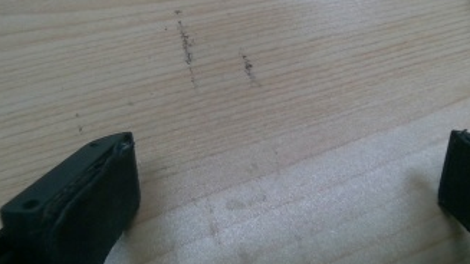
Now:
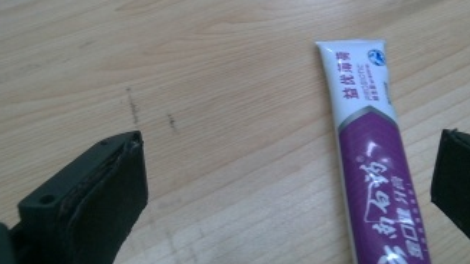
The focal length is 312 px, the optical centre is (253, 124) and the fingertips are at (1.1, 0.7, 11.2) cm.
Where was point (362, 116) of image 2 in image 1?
out of view
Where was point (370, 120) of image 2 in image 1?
out of view
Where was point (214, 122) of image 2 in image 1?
[319, 75]
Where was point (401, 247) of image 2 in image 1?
out of view
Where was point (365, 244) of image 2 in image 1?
out of view
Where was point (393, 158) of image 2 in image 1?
out of view
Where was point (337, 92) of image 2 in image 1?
out of view
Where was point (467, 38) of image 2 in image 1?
out of view
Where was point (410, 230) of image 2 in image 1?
out of view
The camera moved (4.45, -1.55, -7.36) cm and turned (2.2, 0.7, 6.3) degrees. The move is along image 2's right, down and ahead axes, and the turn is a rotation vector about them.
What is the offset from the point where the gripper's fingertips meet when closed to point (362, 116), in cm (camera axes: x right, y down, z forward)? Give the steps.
Match in image 1: out of view, so can't triangulate
Depth by eye: about 16.5 cm
Right of the camera = (x - centre x) * depth / focal length = (362 - 253) * 16.5 / 312 = 5.8 cm
Down from the camera = (y - centre y) * depth / focal length = (116 - 124) * 16.5 / 312 = -0.4 cm
Offset = (right, down, depth) - fingertips = (5.8, -0.4, 16.5) - (1.1, 0.7, 11.2) = (4.7, -1.1, 5.3) cm
Would the fingertips close on that exact spot? no
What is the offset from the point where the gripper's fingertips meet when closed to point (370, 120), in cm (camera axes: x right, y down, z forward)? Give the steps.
Match in image 1: out of view, so can't triangulate
Depth by eye: about 16.4 cm
Right of the camera = (x - centre x) * depth / focal length = (370 - 253) * 16.4 / 312 = 6.1 cm
Down from the camera = (y - centre y) * depth / focal length = (120 - 124) * 16.4 / 312 = -0.2 cm
Offset = (right, down, depth) - fingertips = (6.1, -0.2, 16.4) - (1.1, 0.7, 11.2) = (5.0, -0.9, 5.2) cm
Would the fingertips close on that exact spot? no
